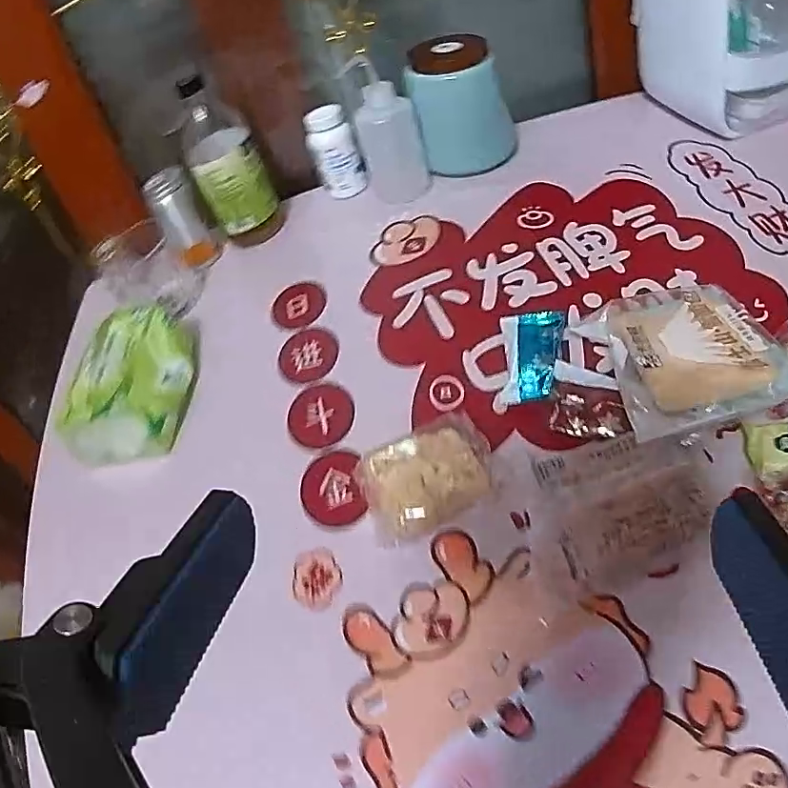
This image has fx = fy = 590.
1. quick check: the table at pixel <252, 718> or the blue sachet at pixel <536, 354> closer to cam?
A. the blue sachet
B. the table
B
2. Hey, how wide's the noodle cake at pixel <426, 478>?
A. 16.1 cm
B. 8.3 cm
B
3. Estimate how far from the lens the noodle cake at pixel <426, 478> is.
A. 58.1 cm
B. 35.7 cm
B
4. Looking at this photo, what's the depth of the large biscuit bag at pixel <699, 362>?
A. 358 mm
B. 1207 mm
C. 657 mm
A
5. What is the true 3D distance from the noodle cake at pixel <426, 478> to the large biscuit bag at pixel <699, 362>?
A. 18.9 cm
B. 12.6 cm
A
